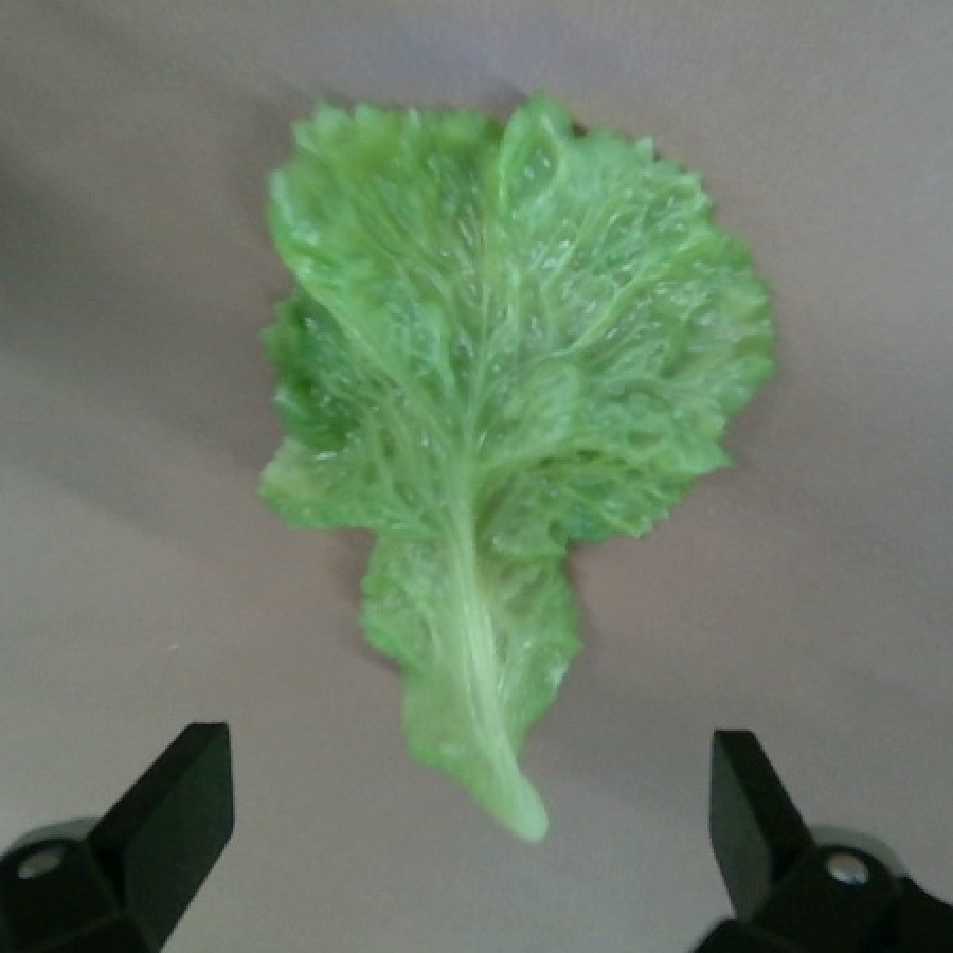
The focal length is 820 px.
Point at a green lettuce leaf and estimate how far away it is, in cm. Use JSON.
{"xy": [505, 403], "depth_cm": 17.9}
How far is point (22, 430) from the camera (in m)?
0.224
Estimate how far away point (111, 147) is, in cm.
18.8
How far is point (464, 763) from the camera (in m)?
0.201
